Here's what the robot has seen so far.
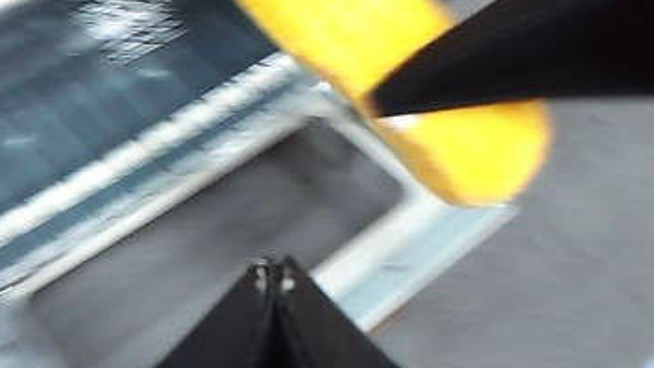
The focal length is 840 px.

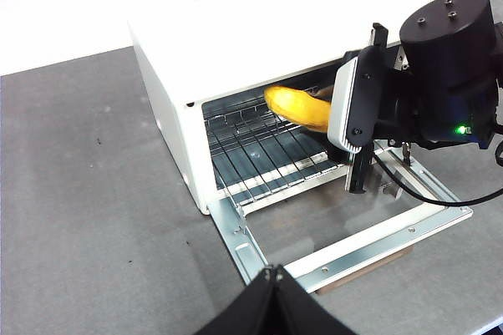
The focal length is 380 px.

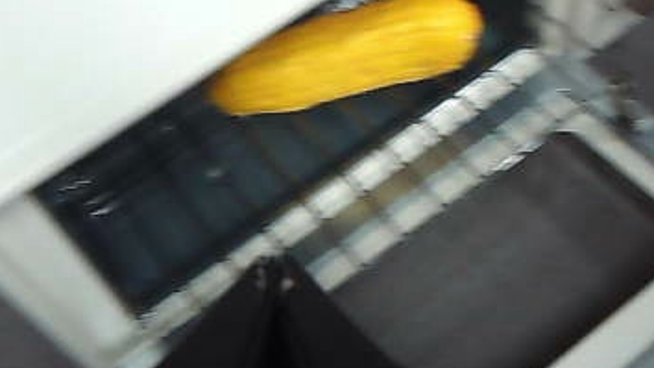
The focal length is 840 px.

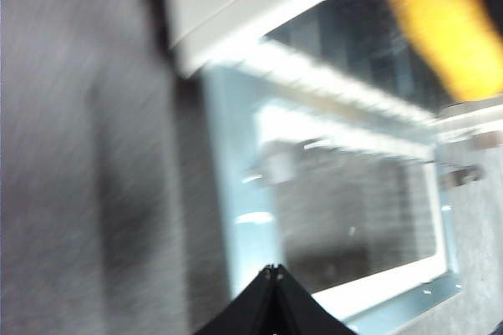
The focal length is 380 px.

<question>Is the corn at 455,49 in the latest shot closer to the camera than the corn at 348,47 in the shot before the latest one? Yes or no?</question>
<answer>yes</answer>
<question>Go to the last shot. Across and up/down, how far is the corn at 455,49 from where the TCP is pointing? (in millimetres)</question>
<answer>right 123 mm / up 77 mm</answer>
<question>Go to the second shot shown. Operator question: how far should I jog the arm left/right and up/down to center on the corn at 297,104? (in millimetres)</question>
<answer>right 23 mm / up 29 mm</answer>
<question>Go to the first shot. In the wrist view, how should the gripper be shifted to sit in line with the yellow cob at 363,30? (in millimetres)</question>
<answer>right 20 mm / up 20 mm</answer>
